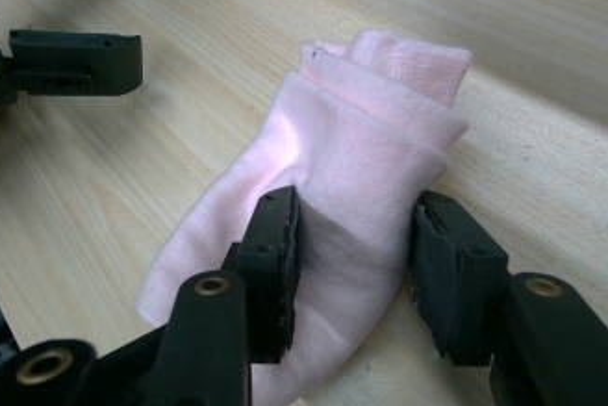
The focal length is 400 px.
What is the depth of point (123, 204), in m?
0.159
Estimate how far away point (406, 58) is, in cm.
8.1
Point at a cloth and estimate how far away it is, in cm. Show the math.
Location: (362, 128)
Edge pixels: (243, 152), (404, 264)
Size in the image = √((404 − 243)² + (264 − 152)²) = 196 px
Actual size ≈ 4.8 cm
Depth = focal length × actual size / size in the image = 400 × 4.8 / 196 = 9.8 cm
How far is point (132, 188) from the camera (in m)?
0.159
